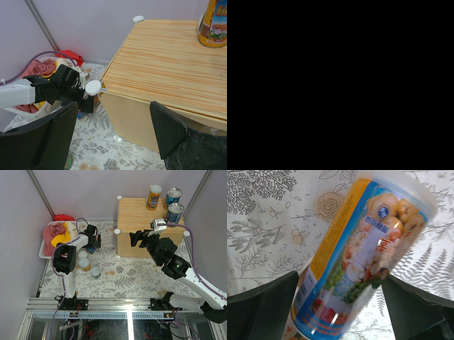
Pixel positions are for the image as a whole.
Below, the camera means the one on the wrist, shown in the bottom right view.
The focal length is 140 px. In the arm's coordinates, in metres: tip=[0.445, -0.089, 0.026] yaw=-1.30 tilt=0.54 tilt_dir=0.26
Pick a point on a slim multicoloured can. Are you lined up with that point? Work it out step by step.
Slim multicoloured can: pixel (362, 259)
Going straight down, the gripper lands at: (337, 274)
Gap right in the image ~ 0.015 m
Gap up in the image ~ 0.036 m
Image right, in the arm's axes = (cos(yaw), sin(yaw)) = (cos(-1.30), sin(-1.30)) = (0.267, -0.964)
Image up, in the arm's axes = (-sin(yaw), cos(yaw)) = (0.964, 0.267)
Move = gap right * image right + gap up * image up = 0.015 * (0.267, -0.964) + 0.036 * (0.964, 0.267) = (0.039, -0.005) m
New position = tip + move = (0.445, -0.089) + (0.039, -0.005) = (0.484, -0.094) m
Length of the move = sqrt(0.039**2 + (-0.005)**2) = 0.039 m
Lined up (within 0.02 m)? 0.039 >= 0.02, so no
